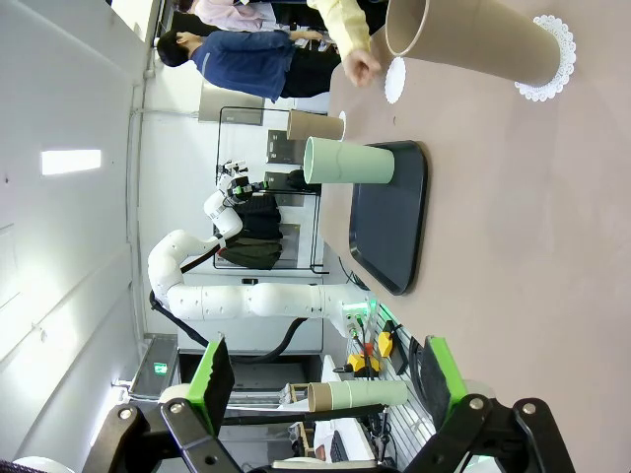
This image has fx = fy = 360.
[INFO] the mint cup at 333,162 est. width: 0.072 m.
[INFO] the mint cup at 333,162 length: 0.167 m.
